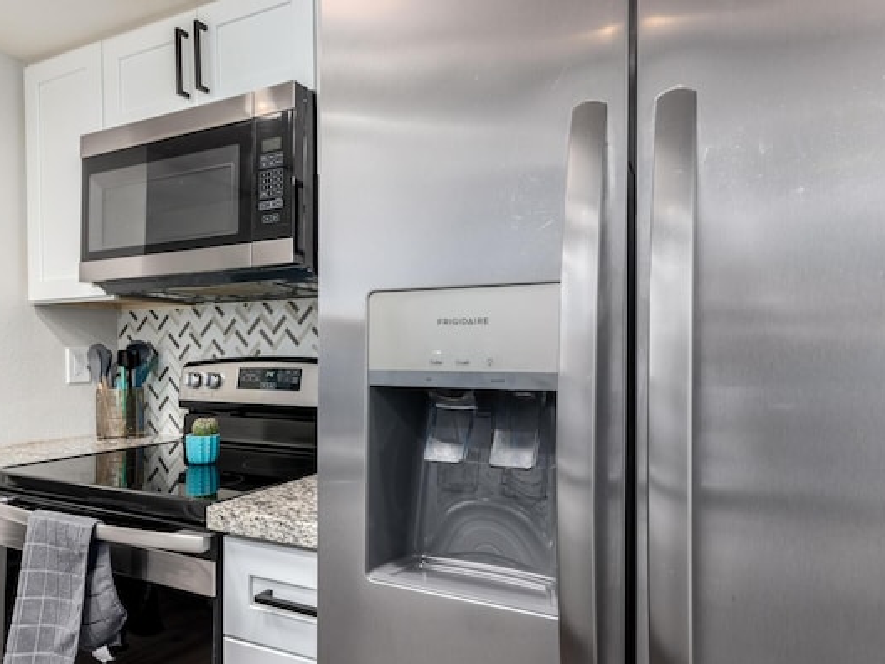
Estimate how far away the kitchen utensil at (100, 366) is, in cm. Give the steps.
Opposite edges: (100, 343), (100, 383)
Real span ≈ 14.8 cm
Apparent span = 383 - 343 = 40 px
Focal length ≈ 580 px
Distance = focal length × real span / apparent span = 580 × 14.8 / 40 = 214.6 cm
